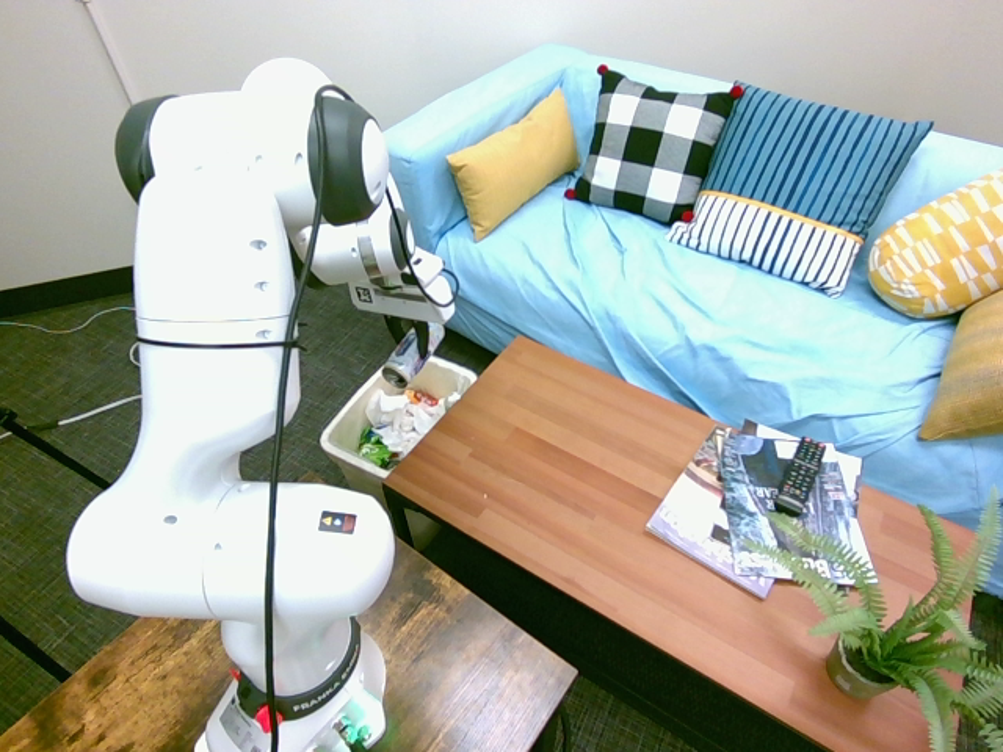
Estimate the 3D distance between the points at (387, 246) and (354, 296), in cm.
25.2
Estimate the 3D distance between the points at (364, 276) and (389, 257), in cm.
5.2
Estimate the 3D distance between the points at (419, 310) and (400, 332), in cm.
9.9
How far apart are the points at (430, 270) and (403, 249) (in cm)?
11.5
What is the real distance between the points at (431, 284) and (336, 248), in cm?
18.6
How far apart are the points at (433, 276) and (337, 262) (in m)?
0.178
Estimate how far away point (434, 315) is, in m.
1.054
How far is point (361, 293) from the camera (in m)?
1.107
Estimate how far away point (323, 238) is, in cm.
88.3
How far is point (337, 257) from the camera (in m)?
0.889
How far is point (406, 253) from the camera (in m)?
0.910
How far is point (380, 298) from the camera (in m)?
1.092
